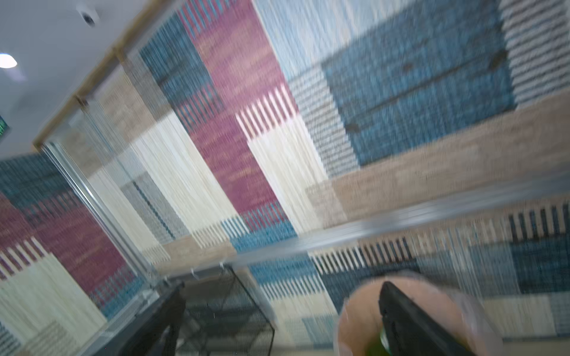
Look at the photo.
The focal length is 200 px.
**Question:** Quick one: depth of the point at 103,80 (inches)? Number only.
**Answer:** 20

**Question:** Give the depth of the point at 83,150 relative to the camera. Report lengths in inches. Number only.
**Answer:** 24

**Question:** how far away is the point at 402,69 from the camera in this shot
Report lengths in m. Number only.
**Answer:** 0.34

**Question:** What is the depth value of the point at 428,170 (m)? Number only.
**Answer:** 0.39

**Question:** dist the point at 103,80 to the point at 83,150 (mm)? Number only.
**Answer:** 257

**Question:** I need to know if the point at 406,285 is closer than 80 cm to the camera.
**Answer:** Yes.

